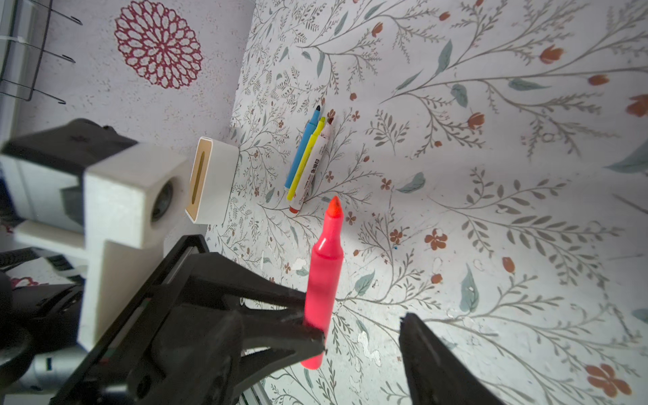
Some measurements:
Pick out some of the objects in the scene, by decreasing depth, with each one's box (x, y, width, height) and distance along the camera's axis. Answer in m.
white box: [185, 137, 54, 87], 0.488 m
blue marker: [285, 106, 36, 83], 0.316 m
white marker: [289, 118, 43, 96], 0.301 m

